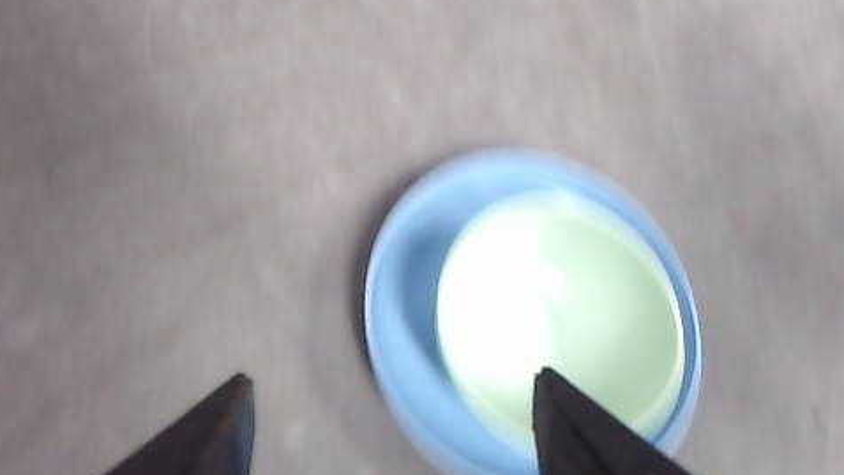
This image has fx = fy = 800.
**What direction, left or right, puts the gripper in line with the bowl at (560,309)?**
right

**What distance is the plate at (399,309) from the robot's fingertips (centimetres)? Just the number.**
33.5

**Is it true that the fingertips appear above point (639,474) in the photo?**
yes

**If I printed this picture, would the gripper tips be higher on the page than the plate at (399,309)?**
no

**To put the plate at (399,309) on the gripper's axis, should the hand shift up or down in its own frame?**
down

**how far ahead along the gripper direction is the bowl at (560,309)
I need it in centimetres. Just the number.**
32.5

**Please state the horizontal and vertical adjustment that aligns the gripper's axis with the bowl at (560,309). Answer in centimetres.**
9.8 to the right; 15.9 down

